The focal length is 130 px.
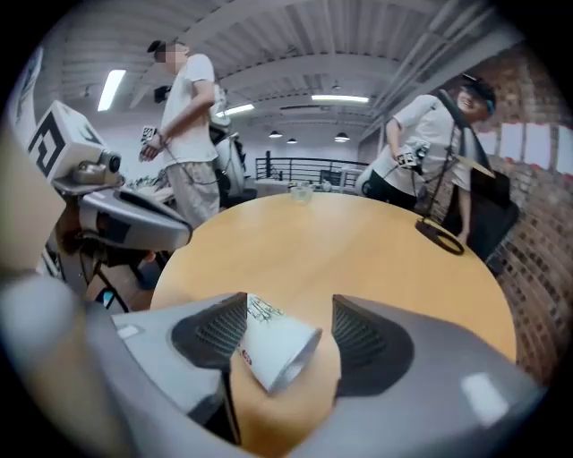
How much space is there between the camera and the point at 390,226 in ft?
1.330

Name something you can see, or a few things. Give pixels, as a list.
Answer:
- cup (273, 344)

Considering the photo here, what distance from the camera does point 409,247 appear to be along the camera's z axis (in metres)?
0.298

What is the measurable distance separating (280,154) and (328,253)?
4.850m

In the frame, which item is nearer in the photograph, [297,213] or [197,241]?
[197,241]

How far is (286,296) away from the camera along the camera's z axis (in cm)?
19.6

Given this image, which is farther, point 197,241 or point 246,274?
point 197,241

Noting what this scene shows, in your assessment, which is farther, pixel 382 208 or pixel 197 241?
pixel 382 208

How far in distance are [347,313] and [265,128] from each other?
17.227 ft

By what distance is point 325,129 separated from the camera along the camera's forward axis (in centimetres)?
401.2

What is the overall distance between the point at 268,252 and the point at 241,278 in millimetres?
85

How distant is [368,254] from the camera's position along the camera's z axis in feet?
0.927

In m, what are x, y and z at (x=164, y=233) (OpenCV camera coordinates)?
(-0.110, 0.005, 0.096)

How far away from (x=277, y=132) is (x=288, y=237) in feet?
16.193

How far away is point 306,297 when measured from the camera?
0.195 metres

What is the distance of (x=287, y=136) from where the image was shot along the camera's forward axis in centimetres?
410.1

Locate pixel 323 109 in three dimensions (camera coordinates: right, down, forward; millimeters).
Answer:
(1120, -3672, 3322)

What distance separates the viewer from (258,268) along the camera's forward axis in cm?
24.8
